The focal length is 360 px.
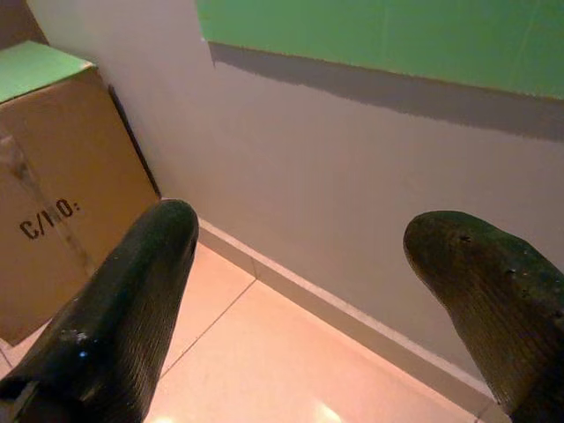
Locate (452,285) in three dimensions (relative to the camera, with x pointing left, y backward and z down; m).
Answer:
(-0.041, -0.084, 0.018)

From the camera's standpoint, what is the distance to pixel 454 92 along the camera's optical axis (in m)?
0.320

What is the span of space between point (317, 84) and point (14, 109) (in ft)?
1.965

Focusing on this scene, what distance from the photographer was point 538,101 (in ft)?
0.928

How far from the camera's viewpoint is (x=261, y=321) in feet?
2.587

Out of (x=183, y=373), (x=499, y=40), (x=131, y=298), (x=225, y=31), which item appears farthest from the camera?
(x=183, y=373)

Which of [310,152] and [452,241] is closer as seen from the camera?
[452,241]

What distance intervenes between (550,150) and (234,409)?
2.171 ft

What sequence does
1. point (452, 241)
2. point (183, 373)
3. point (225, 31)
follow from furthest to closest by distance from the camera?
point (183, 373) → point (225, 31) → point (452, 241)

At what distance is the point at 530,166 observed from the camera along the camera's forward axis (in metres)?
0.318

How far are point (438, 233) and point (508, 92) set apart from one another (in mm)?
272

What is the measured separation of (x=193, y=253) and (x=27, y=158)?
0.783m

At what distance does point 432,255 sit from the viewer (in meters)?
0.091

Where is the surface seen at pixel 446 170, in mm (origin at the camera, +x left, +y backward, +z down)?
(-176, -375, -39)

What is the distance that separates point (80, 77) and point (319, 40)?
0.603m

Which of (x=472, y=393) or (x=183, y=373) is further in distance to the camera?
(x=183, y=373)

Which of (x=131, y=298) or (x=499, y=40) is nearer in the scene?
(x=131, y=298)

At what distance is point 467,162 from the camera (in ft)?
1.162

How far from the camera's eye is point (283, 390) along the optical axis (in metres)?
0.690

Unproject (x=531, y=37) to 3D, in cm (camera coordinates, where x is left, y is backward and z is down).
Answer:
(-18.2, -25.7, -12.3)

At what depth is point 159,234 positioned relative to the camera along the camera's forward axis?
8.1 centimetres

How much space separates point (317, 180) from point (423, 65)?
9.24 inches

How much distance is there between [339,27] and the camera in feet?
1.141
